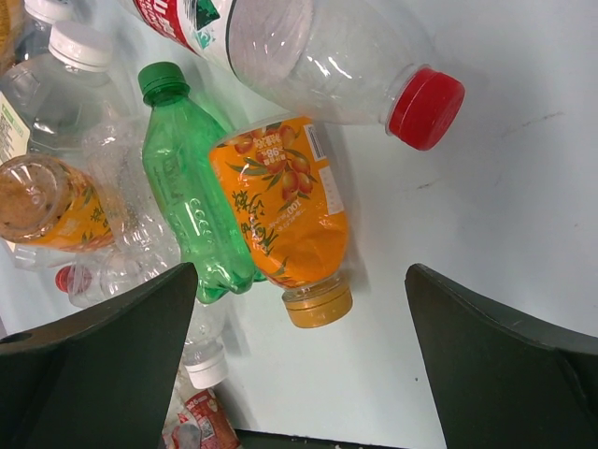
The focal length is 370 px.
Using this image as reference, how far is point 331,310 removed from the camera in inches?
7.96

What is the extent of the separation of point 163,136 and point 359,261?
0.473 ft

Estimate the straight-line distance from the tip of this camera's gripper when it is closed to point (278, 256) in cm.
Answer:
3.9

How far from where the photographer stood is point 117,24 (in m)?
0.296

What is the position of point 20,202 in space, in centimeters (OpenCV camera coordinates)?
(-18.6, -1.6, 23.6)

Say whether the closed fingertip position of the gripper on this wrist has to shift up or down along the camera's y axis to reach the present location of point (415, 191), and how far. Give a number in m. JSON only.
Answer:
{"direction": "up", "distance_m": 0.036}

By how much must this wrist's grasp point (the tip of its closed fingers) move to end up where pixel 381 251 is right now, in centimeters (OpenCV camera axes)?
(4.7, -0.3, 6.5)

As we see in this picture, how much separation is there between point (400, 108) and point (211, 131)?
130 millimetres

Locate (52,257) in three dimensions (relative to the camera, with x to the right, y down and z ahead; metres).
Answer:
(-0.244, 0.030, 0.352)

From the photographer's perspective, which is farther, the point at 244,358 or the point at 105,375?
the point at 244,358

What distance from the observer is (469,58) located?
0.544 ft

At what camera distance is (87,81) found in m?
0.272

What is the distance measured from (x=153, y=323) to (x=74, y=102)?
0.795 feet

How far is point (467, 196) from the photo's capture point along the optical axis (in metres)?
0.181

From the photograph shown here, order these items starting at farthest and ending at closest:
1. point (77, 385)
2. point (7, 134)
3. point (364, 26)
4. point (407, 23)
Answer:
point (7, 134) > point (407, 23) > point (364, 26) > point (77, 385)

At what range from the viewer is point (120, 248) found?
0.271m

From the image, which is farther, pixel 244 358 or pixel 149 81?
pixel 244 358

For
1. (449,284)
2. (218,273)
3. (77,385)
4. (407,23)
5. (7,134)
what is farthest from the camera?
(7,134)

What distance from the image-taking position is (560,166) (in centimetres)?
15.7

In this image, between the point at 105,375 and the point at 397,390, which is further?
the point at 397,390

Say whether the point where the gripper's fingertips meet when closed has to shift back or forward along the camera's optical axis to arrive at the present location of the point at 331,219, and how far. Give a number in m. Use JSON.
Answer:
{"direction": "forward", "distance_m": 0.049}

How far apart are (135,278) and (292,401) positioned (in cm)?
15.6

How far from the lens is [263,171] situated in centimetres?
17.8

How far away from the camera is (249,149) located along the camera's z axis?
0.176m

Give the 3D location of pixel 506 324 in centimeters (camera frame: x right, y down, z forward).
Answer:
(4.6, 2.2, 8.2)

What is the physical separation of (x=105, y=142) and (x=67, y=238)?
0.236ft

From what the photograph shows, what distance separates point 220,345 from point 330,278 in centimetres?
13.4
